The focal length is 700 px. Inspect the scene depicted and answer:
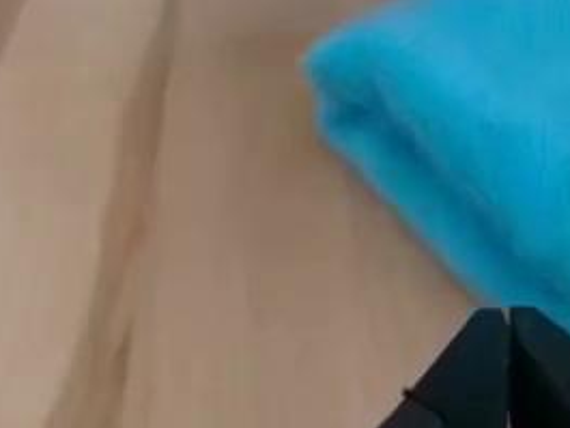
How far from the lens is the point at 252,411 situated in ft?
0.447

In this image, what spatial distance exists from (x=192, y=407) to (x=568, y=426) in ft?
0.287

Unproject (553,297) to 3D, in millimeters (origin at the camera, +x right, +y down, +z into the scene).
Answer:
(54, 17, 134)

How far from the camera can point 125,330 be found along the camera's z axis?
0.152 m

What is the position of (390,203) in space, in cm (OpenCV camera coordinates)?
(2.5, -0.3, 16.3)

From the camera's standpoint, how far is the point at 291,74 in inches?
7.79

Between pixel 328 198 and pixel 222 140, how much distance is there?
0.034m

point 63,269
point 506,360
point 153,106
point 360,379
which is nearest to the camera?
point 506,360

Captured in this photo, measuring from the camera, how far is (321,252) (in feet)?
0.517

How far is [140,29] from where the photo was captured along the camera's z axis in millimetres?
218

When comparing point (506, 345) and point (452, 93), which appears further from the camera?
point (452, 93)

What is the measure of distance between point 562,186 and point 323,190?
0.060 metres

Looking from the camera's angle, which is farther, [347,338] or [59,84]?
[59,84]

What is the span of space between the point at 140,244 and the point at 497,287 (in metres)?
0.080

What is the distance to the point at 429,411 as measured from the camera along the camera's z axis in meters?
0.068

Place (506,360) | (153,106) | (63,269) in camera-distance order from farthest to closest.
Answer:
(153,106) > (63,269) > (506,360)

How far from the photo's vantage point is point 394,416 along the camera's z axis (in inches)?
2.67

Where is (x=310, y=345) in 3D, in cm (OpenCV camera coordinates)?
(0.6, 2.7, 14.3)

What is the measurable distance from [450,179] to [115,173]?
0.271 feet

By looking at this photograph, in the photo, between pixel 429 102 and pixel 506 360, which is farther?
pixel 429 102

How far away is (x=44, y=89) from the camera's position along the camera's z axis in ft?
0.673

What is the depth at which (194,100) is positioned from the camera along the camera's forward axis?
0.640ft

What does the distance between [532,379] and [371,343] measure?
65mm
